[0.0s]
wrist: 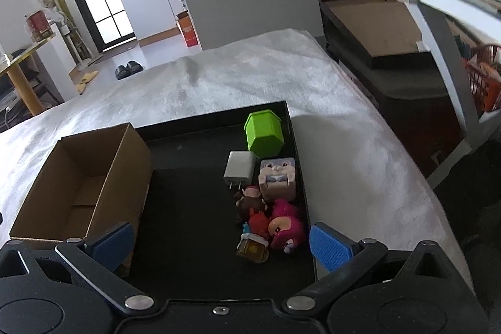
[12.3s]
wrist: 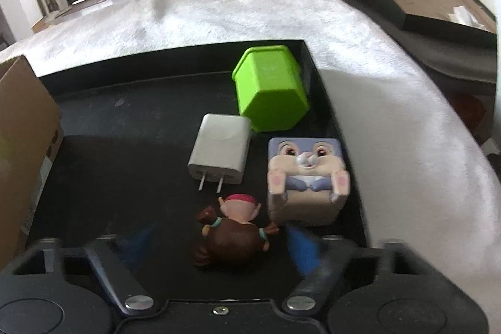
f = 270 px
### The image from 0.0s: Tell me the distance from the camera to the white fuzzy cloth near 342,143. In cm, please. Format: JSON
{"value_cm": 33.4}

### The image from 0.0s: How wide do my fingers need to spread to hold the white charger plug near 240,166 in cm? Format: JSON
{"value_cm": 3.5}

